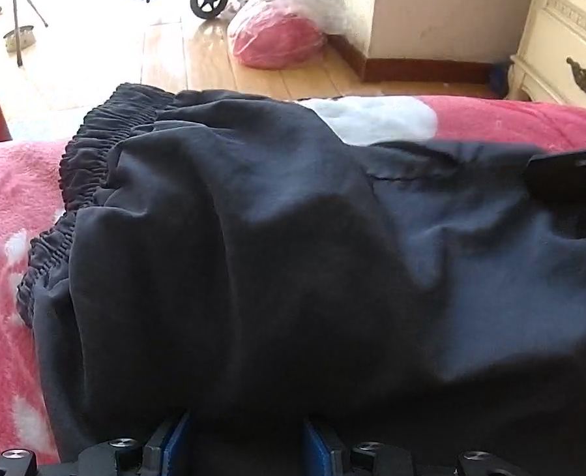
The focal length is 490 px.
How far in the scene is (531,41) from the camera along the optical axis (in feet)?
3.301

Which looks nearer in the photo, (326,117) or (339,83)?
(326,117)

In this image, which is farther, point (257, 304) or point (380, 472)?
point (257, 304)

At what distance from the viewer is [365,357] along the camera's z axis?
126 mm

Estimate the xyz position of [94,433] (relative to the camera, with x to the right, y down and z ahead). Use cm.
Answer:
(-5.4, 5.3, 11.8)

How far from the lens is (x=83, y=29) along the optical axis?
156.9 centimetres

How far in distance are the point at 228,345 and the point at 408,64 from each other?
1284 mm

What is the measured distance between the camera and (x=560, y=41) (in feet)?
2.972

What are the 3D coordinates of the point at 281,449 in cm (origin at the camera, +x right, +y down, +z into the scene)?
(-0.2, 5.8, 12.5)

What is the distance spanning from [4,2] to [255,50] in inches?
60.16

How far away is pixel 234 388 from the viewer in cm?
12.3

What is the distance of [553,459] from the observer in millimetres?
128

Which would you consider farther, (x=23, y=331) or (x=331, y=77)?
(x=331, y=77)

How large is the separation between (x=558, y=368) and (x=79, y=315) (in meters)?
0.140

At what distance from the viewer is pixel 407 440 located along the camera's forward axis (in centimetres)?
12.9

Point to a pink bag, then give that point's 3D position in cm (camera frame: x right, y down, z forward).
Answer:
(278,37), at (-3.1, -54.4, 124.3)

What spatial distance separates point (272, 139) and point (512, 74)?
120.0cm

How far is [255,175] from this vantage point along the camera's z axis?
13.7 centimetres

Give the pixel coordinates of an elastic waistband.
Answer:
(88, 161)
